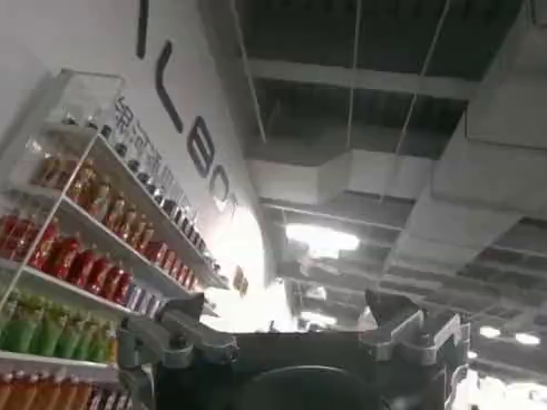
Query: For the surface at [314, 164] and the surface at [6, 313], how much farther from the camera is the first? I need it in meters.
Result: 3.4 meters.
Query: For the surface at [283, 143] and the surface at [271, 26], how much farther from the camera is the first? I need it in meters.
Result: 1.2 meters.
Query: For the surface at [237, 235] and the surface at [23, 238], how much farther from the camera is the first? I need it in meters.
Result: 3.9 meters.
Query: Tell me the distance from the viewpoint to the surface at [423, 245]. I need it in meters.
Result: 5.7 meters.
Query: Distance from the surface at [423, 245] to the surface at [271, 26]? I need it in meters.
Result: 3.9 meters.
